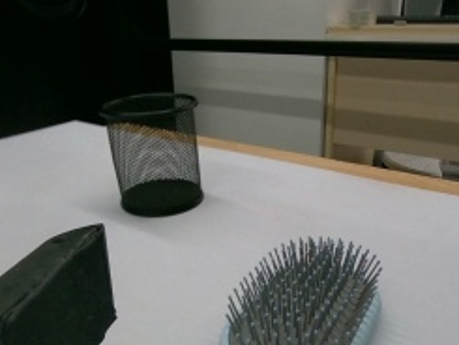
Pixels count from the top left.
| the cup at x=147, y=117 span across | 8 centimeters |
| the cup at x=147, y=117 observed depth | 34 centimeters |
